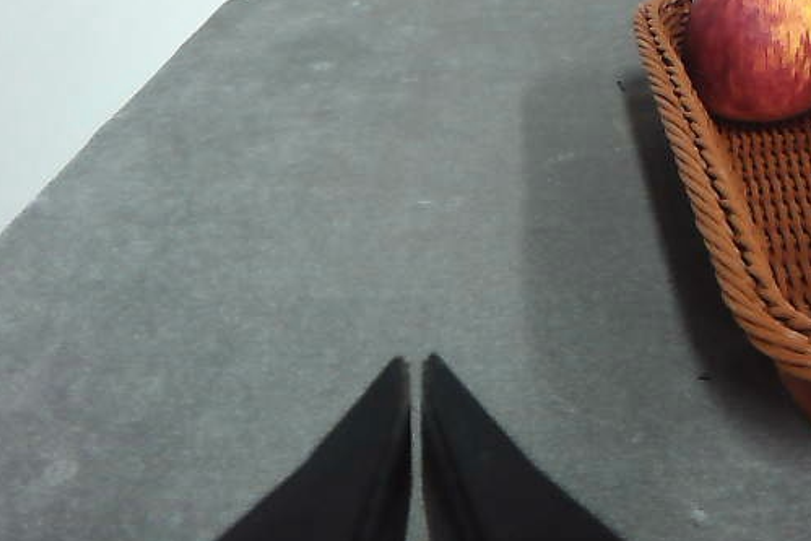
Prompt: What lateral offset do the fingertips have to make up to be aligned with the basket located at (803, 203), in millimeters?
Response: 166 millimeters right

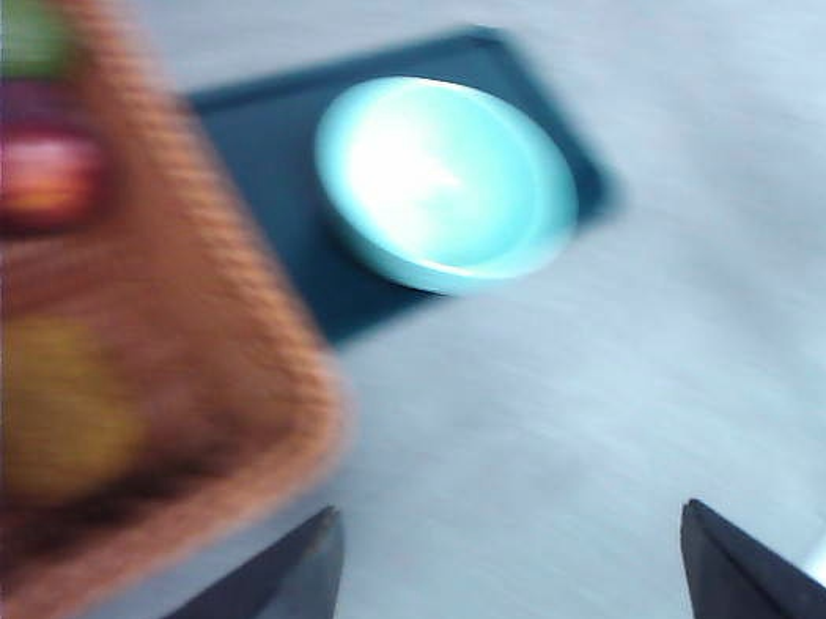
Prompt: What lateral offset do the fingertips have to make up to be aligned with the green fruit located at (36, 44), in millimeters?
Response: 202 millimeters left

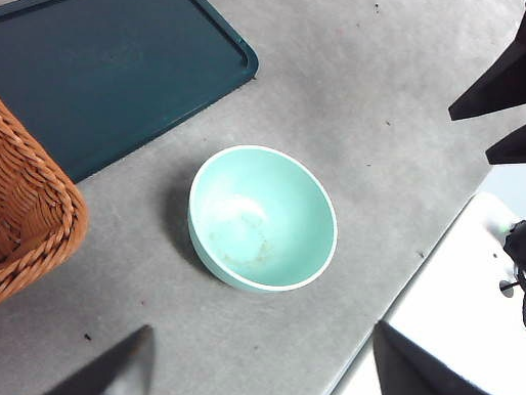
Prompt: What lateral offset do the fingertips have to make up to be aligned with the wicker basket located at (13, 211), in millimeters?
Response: 168 millimeters left

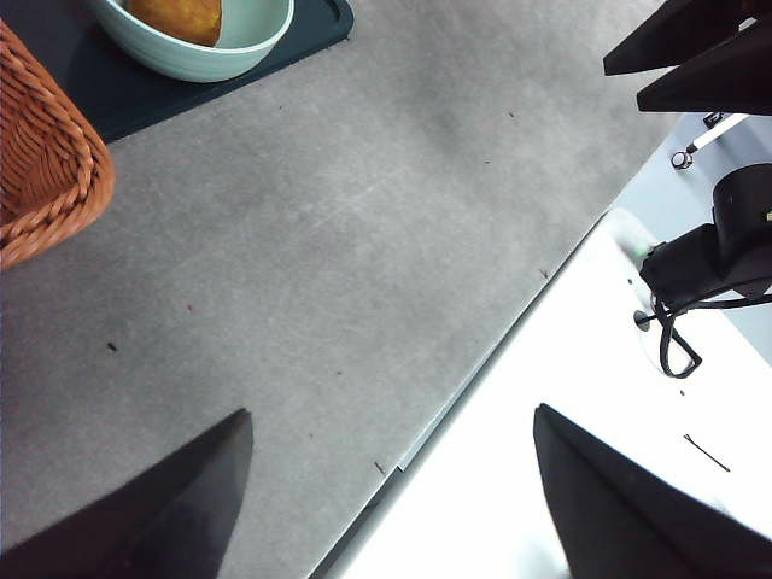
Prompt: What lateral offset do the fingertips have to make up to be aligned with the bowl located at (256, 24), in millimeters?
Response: 92 millimeters left

